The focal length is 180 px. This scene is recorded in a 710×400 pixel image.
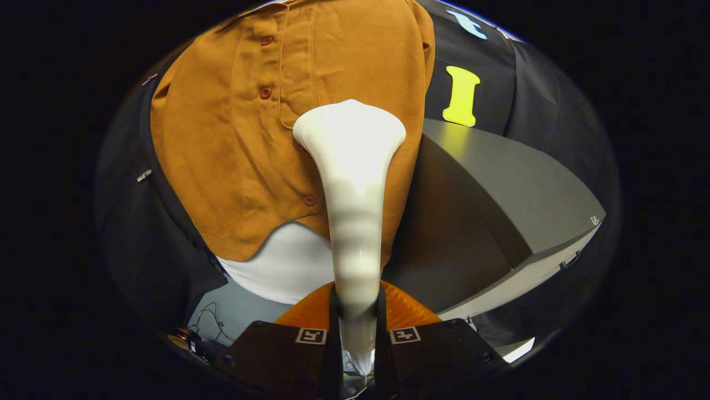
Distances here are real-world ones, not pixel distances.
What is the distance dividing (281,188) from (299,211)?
0.042 m

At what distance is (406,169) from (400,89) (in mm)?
100

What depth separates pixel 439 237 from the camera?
13.9 cm

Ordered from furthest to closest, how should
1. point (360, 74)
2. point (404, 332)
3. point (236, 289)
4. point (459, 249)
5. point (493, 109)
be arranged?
point (236, 289) > point (493, 109) > point (360, 74) > point (459, 249) > point (404, 332)

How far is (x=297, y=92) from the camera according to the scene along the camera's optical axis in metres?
0.137

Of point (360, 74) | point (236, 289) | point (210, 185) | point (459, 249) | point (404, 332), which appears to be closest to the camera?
point (404, 332)

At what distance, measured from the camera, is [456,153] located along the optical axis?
0.127 metres

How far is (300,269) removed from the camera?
0.888ft

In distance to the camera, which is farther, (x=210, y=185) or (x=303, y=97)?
(x=210, y=185)

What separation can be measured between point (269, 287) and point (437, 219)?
1.110 ft

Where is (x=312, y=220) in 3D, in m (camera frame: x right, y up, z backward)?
(-0.059, -0.018, -0.224)

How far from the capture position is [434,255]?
5.74 inches

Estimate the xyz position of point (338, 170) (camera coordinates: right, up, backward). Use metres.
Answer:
(-0.014, 0.029, -0.122)

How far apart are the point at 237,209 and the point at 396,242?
235 mm

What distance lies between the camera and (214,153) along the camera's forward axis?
0.159 metres

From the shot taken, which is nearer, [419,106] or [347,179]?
[347,179]

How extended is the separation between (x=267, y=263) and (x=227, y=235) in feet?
0.277

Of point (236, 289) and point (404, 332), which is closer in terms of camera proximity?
point (404, 332)

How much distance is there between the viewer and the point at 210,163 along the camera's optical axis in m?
0.163

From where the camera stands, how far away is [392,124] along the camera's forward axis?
14.7cm

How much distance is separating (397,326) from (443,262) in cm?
7.4

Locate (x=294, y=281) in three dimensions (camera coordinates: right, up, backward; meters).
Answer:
(-0.116, -0.151, -0.286)

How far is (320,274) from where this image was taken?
0.277 m
